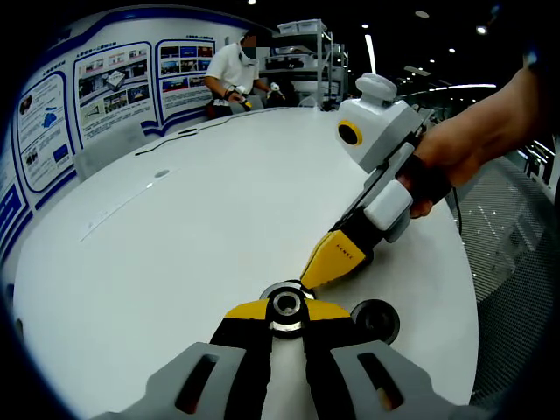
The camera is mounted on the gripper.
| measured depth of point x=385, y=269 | 16.1 centimeters |
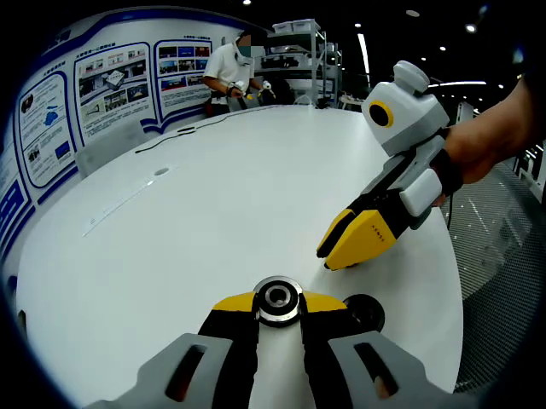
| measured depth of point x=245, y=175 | 32.7 centimeters |
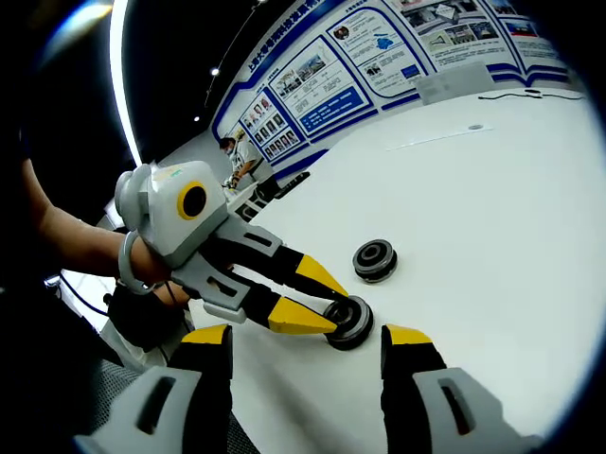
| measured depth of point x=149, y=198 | 9.9 centimeters |
